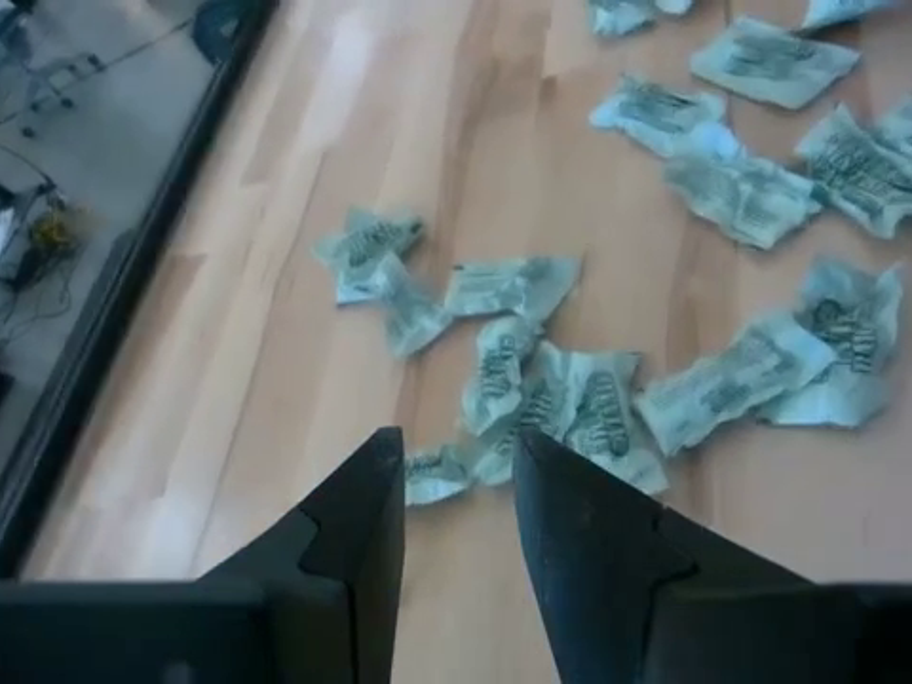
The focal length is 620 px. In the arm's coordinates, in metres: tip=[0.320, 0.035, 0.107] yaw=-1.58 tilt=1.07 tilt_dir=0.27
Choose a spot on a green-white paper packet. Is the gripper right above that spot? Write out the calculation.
Green-white paper packet: at (772, 360)
Going straight down, the gripper lands at: (603, 602)
Offset right in the picture ≈ 0.066 m
Offset up in the picture ≈ 0.059 m
Picture right, in the arm's axes = (cos(yaw), sin(yaw)) = (cos(-1.58), sin(-1.58)) = (-0.009, -1.000)
Picture up, in the arm's axes = (-sin(yaw), cos(yaw)) = (1.000, -0.009)
Move = offset right × picture right + offset up × picture up = 0.066 × (-0.009, -1.000) + 0.059 × (1.000, -0.009) = (0.058, -0.067) m
New position = tip + move = (0.320, 0.035) + (0.058, -0.067) = (0.378, -0.032) m
Length of the move = √(0.058² + (-0.067)²) = 0.089 m
Lined up (within 0.02 m)? 0.089 ≥ 0.02, so no
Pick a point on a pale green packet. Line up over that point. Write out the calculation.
Pale green packet: at (852, 297)
Going straight down, the gripper lands at: (603, 602)
Offset right in the picture ≈ 0.093 m
Offset up in the picture ≈ 0.072 m
Picture right, in the arm's axes = (cos(yaw), sin(yaw)) = (cos(-1.58), sin(-1.58)) = (-0.009, -1.000)
Picture up, in the arm's axes = (-sin(yaw), cos(yaw)) = (1.000, -0.009)
Move = offset right × picture right + offset up × picture up = 0.093 × (-0.009, -1.000) + 0.072 × (1.000, -0.009) = (0.071, -0.094) m
New position = tip + move = (0.320, 0.035) + (0.071, -0.094) = (0.391, -0.059) m
Length of the move = √(0.071² + (-0.094)²) = 0.118 m
Lined up already (within 0.02 m)? 0.118 ≥ 0.02, so no
